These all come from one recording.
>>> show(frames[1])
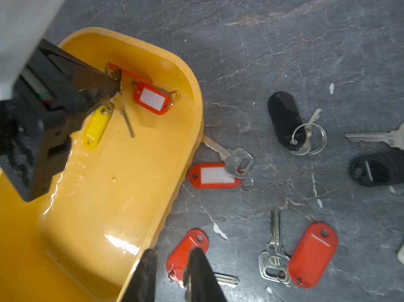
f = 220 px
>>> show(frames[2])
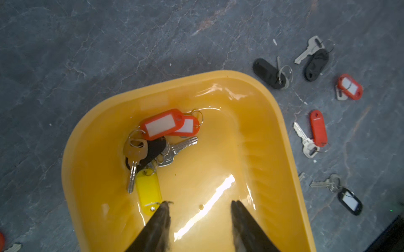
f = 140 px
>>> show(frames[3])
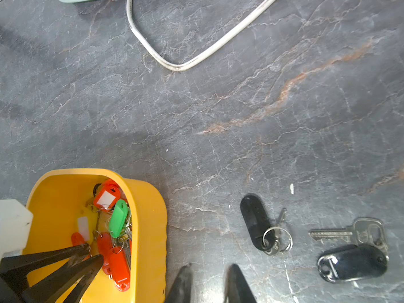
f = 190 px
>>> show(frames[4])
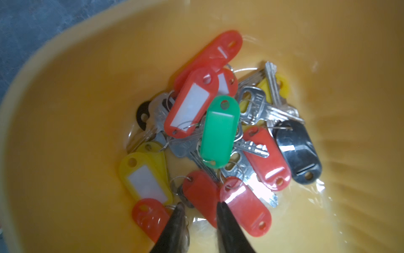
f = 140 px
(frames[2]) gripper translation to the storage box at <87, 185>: Left 8.2 cm; up 0.6 cm; forward 1.1 cm
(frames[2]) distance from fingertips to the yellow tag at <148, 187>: 8.2 cm
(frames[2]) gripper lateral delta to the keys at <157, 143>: Left 4.7 cm
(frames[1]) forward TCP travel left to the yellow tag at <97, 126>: 16.1 cm
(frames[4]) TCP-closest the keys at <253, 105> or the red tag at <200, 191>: The red tag
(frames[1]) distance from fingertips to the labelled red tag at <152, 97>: 15.8 cm
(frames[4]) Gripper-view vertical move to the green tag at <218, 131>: Up
